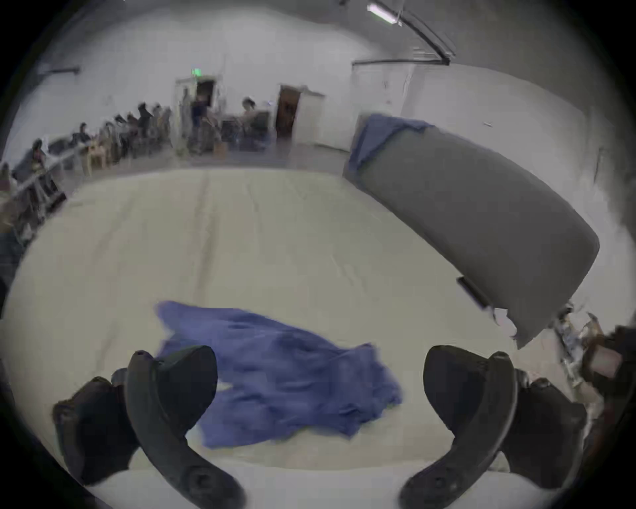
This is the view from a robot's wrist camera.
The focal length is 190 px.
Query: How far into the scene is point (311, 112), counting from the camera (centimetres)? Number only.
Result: 563.2
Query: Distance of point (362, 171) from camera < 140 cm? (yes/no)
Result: Yes
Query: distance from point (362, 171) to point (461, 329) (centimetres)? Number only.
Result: 103.3
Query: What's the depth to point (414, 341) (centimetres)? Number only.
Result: 37.8
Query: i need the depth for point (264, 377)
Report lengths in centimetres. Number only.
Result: 24.2
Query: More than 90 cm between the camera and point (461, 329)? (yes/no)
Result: No
